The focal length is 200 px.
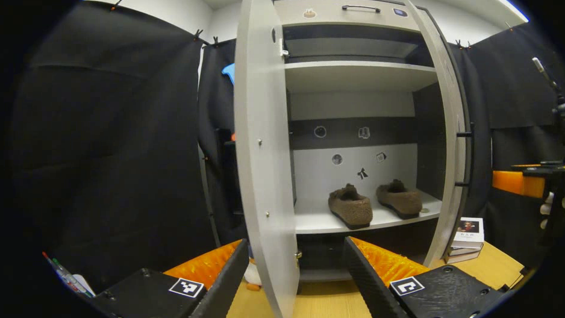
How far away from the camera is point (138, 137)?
0.662m

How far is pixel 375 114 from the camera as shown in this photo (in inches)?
25.71

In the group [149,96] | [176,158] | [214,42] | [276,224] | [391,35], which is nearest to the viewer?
[276,224]

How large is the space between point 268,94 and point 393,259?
0.261 m

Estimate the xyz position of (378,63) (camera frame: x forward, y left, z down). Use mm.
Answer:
(385, -236, -276)

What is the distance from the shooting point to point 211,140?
1.057 metres

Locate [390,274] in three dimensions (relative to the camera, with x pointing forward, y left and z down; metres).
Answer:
(0.083, -0.063, 0.080)

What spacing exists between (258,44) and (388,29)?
431 millimetres

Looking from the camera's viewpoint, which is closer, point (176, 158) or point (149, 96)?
point (149, 96)

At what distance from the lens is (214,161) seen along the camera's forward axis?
1.070 m

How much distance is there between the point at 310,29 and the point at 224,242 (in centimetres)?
134.7

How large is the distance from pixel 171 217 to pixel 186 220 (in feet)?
0.334

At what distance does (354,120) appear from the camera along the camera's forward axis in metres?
0.668

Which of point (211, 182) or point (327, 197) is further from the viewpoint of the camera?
point (211, 182)

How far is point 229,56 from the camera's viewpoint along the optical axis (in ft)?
3.349

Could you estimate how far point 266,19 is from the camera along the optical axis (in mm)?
241

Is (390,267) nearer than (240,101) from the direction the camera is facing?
Yes

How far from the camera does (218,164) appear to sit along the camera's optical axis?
1.078 m

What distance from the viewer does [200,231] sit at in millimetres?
976

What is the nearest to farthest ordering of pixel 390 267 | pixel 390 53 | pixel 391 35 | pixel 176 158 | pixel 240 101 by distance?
pixel 390 267 → pixel 240 101 → pixel 391 35 → pixel 390 53 → pixel 176 158

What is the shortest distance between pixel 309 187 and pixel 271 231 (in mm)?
507

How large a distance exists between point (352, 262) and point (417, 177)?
71.0 cm

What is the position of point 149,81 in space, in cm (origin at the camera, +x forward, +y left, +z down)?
(67.1, 63.4, -40.2)
